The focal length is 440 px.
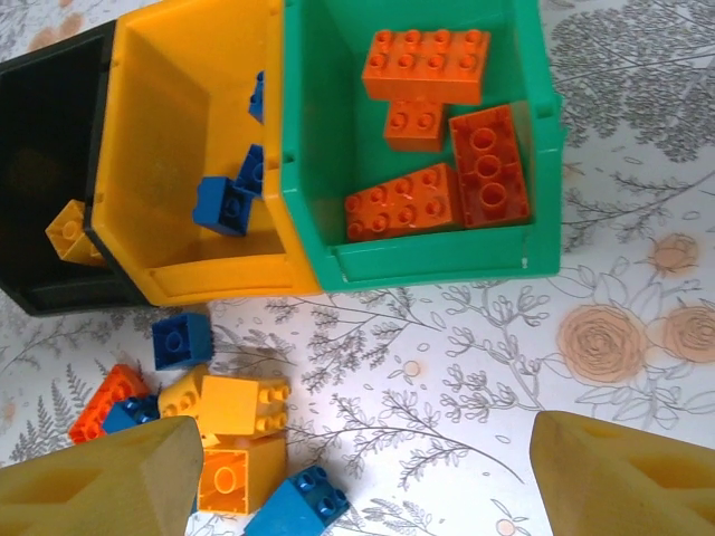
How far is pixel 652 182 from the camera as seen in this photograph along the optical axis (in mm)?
221

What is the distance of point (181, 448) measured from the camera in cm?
8.5

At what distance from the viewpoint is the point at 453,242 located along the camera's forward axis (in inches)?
8.10

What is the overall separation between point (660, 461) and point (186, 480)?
0.086m

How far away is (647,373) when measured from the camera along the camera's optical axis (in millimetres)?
206

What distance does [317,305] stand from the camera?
0.899ft

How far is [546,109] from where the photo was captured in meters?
0.169

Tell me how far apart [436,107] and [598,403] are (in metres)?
0.177

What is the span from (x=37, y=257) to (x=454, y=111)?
0.315 m

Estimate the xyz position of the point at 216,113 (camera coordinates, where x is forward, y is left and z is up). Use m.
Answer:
(0.330, 0.110, 0.117)

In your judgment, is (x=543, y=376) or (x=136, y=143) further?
(x=136, y=143)

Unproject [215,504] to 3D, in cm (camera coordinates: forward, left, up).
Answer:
(22.8, 7.7, -12.5)

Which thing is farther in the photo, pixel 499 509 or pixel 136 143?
pixel 136 143

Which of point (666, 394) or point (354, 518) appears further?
point (354, 518)

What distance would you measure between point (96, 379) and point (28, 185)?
15.3cm

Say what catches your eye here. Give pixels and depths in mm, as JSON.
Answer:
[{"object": "green bin", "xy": [425, 268], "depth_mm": 216}, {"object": "blue bricks", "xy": [222, 202], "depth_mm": 274}]

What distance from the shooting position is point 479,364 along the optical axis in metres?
0.234

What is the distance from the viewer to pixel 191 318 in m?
0.280
